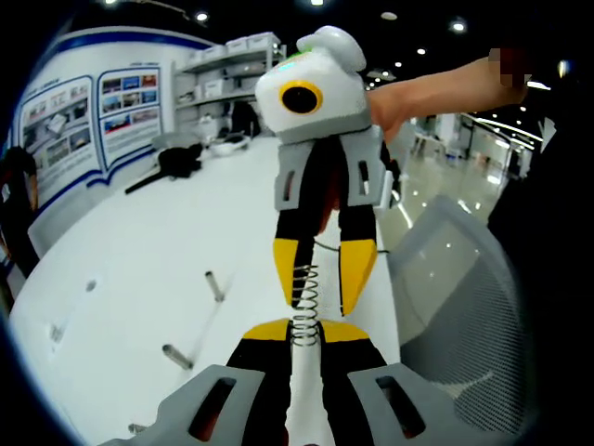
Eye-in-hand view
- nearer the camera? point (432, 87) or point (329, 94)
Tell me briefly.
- I'd say point (329, 94).
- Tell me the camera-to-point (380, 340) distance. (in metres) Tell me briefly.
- Roughly 0.218 m from the viewpoint.
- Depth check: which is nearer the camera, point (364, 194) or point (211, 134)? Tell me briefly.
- Point (364, 194) sits closer.
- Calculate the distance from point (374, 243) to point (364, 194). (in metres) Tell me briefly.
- 0.033 m
